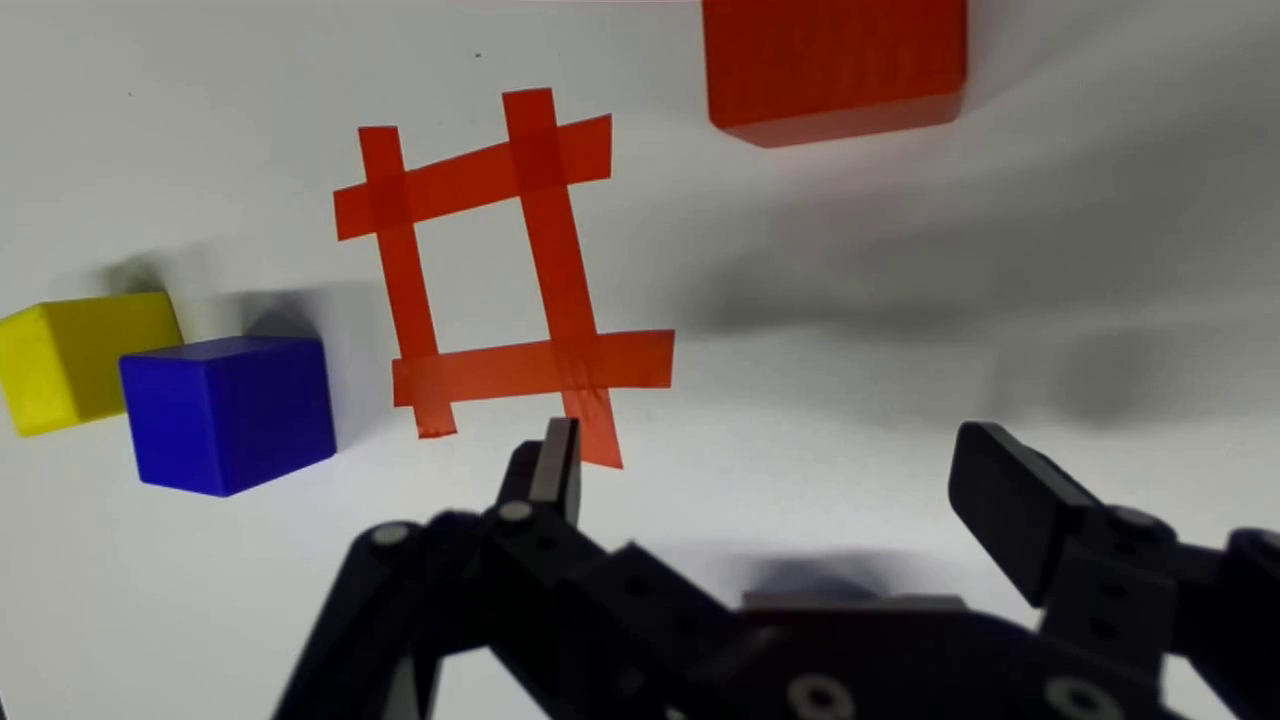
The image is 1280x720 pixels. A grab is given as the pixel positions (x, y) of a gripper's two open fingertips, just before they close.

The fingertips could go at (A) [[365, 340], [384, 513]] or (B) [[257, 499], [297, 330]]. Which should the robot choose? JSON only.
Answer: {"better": "B", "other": "misses"}

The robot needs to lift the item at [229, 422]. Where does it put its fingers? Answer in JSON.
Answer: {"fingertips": [[263, 308], [285, 503]]}

